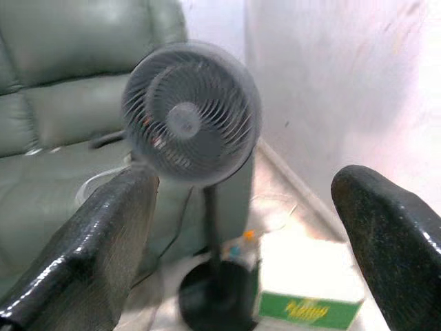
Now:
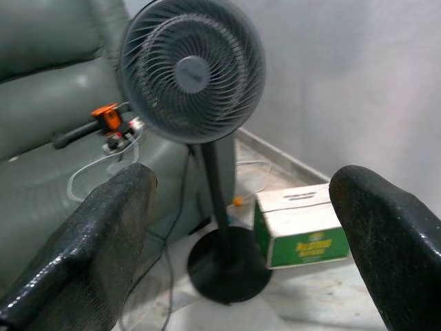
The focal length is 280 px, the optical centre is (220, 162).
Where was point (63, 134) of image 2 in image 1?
[100, 136]
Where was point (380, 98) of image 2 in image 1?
[415, 169]
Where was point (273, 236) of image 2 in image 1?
[261, 289]
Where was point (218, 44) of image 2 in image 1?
[215, 95]
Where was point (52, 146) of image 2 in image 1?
[89, 145]
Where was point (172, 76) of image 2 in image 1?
[168, 118]
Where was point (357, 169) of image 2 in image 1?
on the gripper
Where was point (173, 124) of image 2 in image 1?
[162, 162]
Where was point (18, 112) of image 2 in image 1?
[69, 110]
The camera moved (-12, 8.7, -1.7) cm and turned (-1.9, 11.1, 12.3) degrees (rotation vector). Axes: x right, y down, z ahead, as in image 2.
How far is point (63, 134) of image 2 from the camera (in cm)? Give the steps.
In image 1: (100, 136)
Lens distortion: small
Corrected for the turn = (100, 136) rotated by (1.9, -11.1, -12.3) degrees = (25, 159)
Shift in x = 25 - 63 = -38 px
Pixels from centre = 25 - 220 = -195 px
Depth = (focal length · move right - pixels from centre · move ahead) / shift = (280 · (-12) - (-195) · (-1.7)) / (-38) = (-3360 - 331.5) / (-38) = -3691.5 / (-38) = 97.1 cm
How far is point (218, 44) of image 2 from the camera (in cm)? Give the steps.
In image 1: (215, 95)
Lens distortion: small
Corrected for the turn = (215, 95) rotated by (1.9, -11.1, -12.3) degrees = (144, 92)
Shift in x = 144 - 218 = -74 px
Pixels from centre = 144 - 220 = -76 px
Depth = (focal length · move right - pixels from centre · move ahead) / shift = (280 · (-12) - (-76) · (-1.7)) / (-74) = (-3360 - 129.2) / (-74) = -3489.2 / (-74) = 47.2 cm
